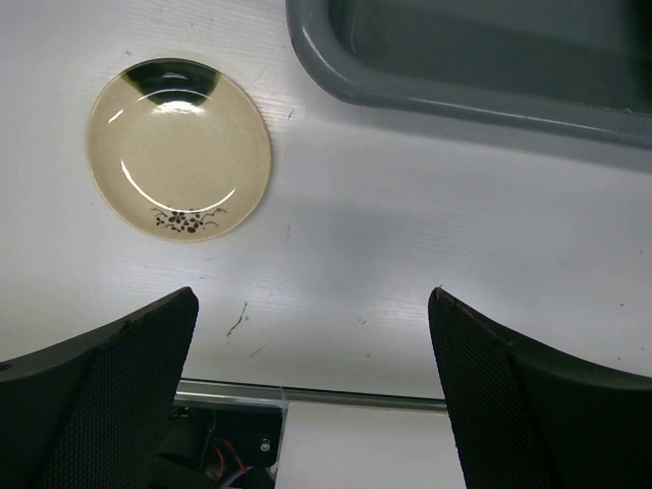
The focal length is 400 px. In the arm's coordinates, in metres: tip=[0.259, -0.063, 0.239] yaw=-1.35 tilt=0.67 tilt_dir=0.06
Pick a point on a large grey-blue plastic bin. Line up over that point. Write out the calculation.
Large grey-blue plastic bin: pixel (428, 87)
Spot straight below the gripper: (290, 211)
Gap right in the picture: about 0.070 m
Gap up in the picture: about 0.087 m
Picture right, in the arm's axes = (cos(yaw), sin(yaw)) = (cos(-1.35), sin(-1.35)) = (0.219, -0.976)
Picture up, in the arm's axes = (-sin(yaw), cos(yaw)) = (0.976, 0.219)
Move = gap right * picture right + gap up * picture up = 0.070 * (0.219, -0.976) + 0.087 * (0.976, 0.219) = (0.100, -0.049) m
Target = tip + move = (0.259, -0.063) + (0.100, -0.049) = (0.359, -0.112) m
Distance to move = sqrt(0.100^2 + (-0.049)^2) = 0.111 m
Lined up already (within 0.02 m)? 0.111 >= 0.02, so no
